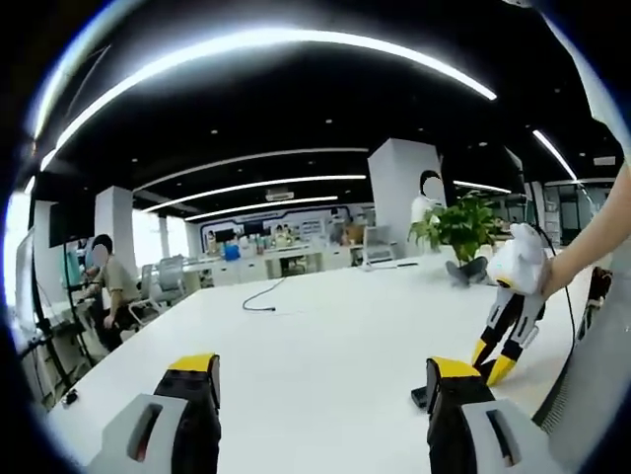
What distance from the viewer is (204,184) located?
422.7 cm

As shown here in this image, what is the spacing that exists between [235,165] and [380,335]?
437.2 centimetres

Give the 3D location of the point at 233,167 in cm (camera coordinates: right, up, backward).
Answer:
(-196.6, 184.4, -381.4)

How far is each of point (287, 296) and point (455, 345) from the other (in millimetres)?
622

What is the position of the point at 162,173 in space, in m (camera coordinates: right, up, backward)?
(-3.172, 1.574, -2.868)

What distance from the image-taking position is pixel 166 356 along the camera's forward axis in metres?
0.338

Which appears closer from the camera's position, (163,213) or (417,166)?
(417,166)

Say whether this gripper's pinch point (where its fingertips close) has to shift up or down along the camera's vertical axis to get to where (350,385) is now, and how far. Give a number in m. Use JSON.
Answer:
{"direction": "down", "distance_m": 0.145}

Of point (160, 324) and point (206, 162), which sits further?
point (206, 162)

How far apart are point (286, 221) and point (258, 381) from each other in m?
5.144

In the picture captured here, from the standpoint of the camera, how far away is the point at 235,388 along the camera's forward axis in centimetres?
26.7

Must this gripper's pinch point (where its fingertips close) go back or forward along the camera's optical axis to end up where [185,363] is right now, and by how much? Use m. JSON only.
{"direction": "back", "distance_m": 0.046}

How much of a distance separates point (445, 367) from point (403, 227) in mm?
3412

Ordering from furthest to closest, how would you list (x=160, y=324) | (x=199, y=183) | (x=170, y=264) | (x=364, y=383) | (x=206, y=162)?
(x=199, y=183) > (x=206, y=162) > (x=170, y=264) > (x=160, y=324) > (x=364, y=383)

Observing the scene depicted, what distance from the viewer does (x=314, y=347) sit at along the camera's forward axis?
399 millimetres

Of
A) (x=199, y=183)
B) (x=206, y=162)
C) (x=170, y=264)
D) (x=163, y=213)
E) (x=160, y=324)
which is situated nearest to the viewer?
(x=160, y=324)

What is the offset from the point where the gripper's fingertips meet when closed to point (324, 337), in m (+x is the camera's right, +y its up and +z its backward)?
(-0.001, -0.133, -0.315)

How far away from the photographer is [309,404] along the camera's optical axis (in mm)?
235

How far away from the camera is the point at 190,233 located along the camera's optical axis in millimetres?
5069

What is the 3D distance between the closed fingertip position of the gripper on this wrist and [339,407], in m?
0.183

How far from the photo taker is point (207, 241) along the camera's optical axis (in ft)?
16.424

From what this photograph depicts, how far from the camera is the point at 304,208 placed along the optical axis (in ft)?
17.388

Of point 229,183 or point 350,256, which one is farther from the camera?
point 229,183

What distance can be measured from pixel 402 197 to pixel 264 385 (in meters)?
3.382

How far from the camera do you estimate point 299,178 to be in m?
4.722

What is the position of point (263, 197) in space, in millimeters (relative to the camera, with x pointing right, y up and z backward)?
(-1632, 1507, -5130)

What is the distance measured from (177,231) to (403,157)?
19.849ft
